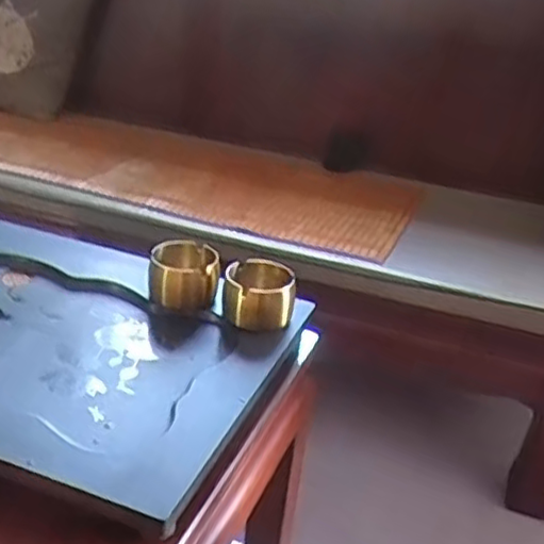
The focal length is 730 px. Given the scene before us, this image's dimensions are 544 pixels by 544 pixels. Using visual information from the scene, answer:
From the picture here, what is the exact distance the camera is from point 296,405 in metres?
0.900

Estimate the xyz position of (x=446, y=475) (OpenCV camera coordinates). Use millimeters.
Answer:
(330, 385, 1383)

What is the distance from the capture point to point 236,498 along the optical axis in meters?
0.722

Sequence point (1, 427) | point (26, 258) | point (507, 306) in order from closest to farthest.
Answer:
point (1, 427)
point (26, 258)
point (507, 306)

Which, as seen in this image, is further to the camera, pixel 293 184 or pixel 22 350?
pixel 293 184

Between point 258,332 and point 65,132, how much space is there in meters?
1.142

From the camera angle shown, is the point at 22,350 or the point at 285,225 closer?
the point at 22,350

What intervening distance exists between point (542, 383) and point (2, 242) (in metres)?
0.909

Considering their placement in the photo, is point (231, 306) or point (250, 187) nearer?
point (231, 306)

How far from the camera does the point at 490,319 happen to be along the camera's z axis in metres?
1.239

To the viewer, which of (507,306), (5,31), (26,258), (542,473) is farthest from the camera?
(5,31)

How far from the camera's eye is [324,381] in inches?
54.03

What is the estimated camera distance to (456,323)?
126.8 cm

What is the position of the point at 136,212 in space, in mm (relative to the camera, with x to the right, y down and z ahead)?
(-272, -120, 1471)

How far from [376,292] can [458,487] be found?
0.411 meters

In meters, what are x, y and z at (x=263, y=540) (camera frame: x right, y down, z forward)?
(-0.012, 0.368, 0.995)

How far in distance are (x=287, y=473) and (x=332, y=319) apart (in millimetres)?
442

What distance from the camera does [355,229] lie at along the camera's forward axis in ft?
4.485

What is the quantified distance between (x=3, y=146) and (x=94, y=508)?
1358mm

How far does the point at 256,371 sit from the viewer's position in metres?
0.711

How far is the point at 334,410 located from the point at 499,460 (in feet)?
1.034

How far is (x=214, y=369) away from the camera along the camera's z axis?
710mm

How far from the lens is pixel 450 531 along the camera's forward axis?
54.59 inches
